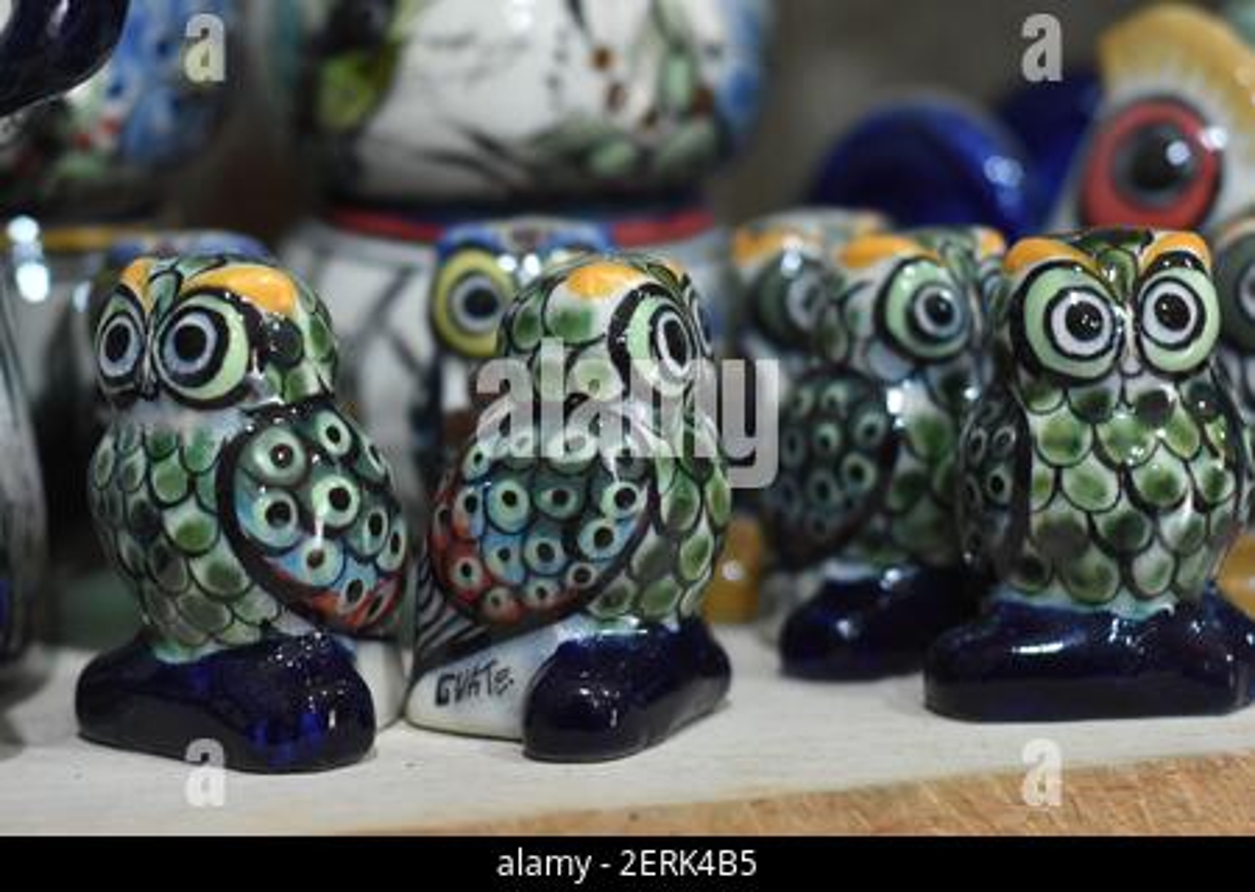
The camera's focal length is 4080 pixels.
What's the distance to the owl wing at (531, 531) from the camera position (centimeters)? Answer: about 60.2 centimeters
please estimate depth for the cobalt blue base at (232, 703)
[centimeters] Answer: about 59.6 centimeters
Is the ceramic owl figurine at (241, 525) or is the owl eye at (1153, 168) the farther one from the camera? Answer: the owl eye
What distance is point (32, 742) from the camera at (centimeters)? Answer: about 61.8 centimeters
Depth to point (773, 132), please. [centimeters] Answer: about 88.2 centimeters
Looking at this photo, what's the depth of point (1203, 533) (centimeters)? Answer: about 61.1 centimeters
